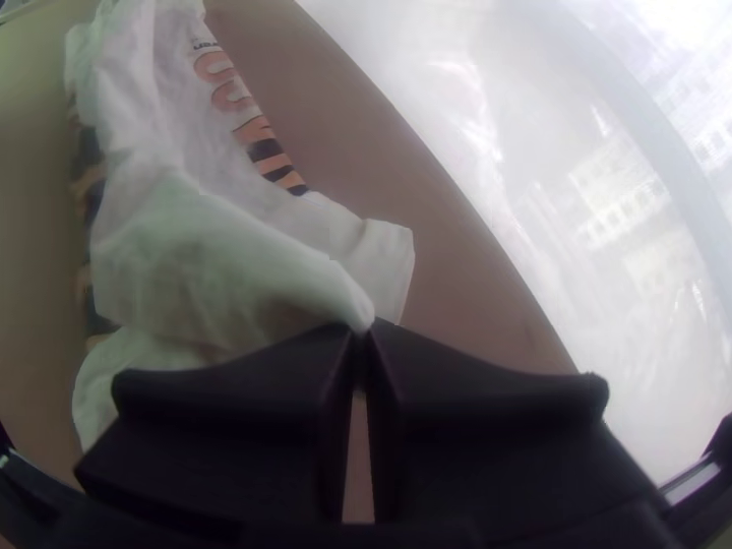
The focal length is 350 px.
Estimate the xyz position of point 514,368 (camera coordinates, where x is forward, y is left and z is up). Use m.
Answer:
(0.322, -0.149, -0.098)

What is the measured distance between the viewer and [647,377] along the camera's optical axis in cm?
45.5

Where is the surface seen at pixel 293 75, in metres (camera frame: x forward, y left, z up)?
(0.372, 0.090, 0.242)

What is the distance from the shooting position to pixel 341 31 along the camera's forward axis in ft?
1.58

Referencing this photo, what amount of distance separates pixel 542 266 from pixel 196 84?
0.59 m

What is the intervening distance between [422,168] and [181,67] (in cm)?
29.9

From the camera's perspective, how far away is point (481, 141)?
54.8cm

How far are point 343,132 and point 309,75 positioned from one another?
0.10m

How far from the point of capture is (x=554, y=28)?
1.208 feet

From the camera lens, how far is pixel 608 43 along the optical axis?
317mm

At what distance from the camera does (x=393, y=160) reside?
14.48 inches

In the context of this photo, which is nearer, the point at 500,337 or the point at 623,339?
the point at 500,337

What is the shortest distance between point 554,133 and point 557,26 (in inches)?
6.81

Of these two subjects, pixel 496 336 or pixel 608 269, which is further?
pixel 608 269

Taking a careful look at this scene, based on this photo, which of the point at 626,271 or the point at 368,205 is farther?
the point at 626,271

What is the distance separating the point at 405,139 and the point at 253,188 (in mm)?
194

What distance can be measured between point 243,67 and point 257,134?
0.12 m

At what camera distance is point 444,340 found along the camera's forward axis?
12.23 inches

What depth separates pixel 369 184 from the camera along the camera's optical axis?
0.35 meters

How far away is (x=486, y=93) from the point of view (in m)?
0.51

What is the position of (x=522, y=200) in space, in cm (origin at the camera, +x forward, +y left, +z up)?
(54.4, -26.6, 12.0)
